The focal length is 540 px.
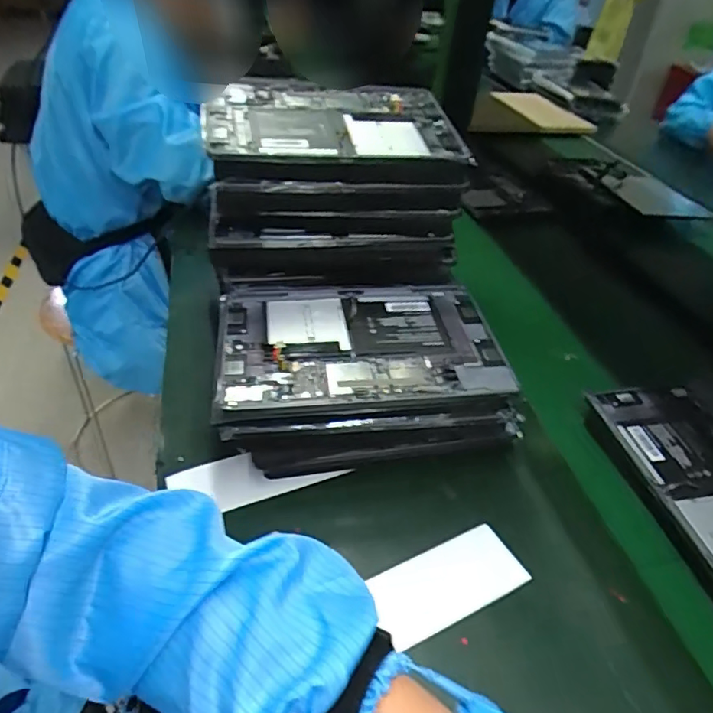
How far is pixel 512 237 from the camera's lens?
2.933 ft

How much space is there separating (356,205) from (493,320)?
0.23 meters

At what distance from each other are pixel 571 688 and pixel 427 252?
1.339 ft

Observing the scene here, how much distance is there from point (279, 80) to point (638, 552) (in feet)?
1.90

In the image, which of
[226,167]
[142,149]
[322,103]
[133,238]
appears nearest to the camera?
[226,167]

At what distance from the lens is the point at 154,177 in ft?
2.65

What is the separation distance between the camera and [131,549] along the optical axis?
10.98 inches

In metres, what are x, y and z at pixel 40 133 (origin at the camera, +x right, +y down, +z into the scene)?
(-0.527, -0.372, 0.904)

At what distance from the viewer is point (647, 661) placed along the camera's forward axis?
0.39 meters

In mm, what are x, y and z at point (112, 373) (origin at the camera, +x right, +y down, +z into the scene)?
(-491, 35, 1087)

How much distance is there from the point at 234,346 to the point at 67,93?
612 millimetres

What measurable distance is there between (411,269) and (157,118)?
0.43 m

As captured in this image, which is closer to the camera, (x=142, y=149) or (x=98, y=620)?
(x=98, y=620)

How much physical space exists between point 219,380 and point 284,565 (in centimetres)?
21.6

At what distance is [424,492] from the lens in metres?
0.51

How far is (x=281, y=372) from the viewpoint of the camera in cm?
46.8

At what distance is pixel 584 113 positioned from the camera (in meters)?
1.51

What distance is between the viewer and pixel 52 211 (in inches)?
37.04

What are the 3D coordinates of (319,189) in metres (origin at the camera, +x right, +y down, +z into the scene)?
(-0.036, -0.161, 0.520)

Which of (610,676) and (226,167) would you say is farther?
(226,167)

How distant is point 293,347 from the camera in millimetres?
489

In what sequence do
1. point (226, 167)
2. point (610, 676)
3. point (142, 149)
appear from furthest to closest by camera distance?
point (142, 149) → point (226, 167) → point (610, 676)

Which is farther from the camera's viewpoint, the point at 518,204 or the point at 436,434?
the point at 518,204
